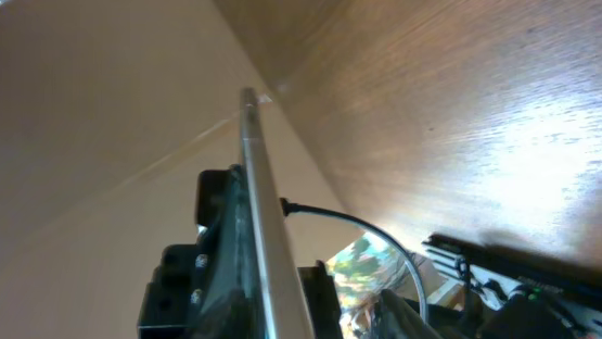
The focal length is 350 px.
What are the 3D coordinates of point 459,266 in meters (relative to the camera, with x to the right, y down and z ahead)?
(0.196, 0.120, 0.424)

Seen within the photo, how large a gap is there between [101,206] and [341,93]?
0.569 m

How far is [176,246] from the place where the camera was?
8.13 inches

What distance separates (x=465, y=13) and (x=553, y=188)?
0.495 feet

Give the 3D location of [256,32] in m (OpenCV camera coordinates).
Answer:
(-0.083, -0.256, 0.665)

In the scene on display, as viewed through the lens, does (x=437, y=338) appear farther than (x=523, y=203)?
No

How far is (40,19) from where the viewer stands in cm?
72.3

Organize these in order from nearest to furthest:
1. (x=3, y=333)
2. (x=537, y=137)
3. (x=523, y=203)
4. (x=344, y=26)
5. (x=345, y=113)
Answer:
(x=537, y=137) → (x=523, y=203) → (x=344, y=26) → (x=345, y=113) → (x=3, y=333)

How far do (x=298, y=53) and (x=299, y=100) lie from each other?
0.133 meters

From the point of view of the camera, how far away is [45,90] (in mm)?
725

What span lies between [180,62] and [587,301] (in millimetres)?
782

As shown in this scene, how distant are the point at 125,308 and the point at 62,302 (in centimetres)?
12.3

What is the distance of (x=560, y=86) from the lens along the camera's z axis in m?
0.216

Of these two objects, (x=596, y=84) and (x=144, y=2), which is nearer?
(x=596, y=84)

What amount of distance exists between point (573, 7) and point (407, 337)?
0.213 m

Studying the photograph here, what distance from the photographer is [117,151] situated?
2.475 ft

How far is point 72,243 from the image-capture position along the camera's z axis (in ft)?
2.439

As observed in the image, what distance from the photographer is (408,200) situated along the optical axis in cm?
51.0

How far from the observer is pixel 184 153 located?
2.561ft

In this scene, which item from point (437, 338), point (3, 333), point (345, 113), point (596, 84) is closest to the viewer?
point (437, 338)

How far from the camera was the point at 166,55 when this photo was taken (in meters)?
0.769

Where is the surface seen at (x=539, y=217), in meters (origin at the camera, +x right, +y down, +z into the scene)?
(0.210, 0.043, 0.299)

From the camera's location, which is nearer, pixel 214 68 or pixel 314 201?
pixel 214 68
